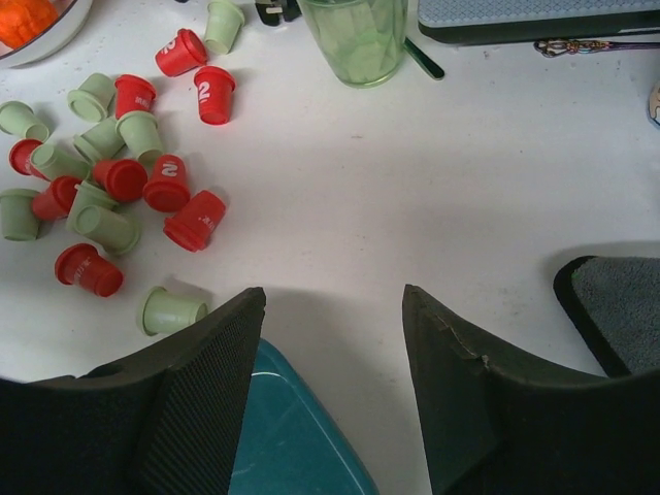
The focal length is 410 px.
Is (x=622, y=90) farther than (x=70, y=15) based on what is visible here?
No

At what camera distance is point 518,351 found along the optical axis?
87 mm

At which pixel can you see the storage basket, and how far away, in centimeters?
(295, 443), 25.1 centimeters

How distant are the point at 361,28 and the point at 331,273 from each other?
173 mm

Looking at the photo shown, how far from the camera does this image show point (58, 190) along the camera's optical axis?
1.133 ft

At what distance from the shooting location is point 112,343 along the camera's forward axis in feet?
1.027

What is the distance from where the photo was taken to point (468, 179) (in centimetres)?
29.1

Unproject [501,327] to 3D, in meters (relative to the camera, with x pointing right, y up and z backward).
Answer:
(0.104, -0.048, -0.250)

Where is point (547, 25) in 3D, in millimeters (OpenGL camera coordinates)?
(148, 155, -277)

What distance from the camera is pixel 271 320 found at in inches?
11.34

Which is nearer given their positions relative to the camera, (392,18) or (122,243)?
(392,18)

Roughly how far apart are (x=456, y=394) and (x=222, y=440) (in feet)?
0.195

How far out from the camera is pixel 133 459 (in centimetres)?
6.3

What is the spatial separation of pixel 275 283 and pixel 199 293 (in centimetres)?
6.2

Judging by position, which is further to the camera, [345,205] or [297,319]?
[345,205]

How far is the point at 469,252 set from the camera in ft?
0.891

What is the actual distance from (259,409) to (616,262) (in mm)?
229

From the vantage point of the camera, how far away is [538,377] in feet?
0.216
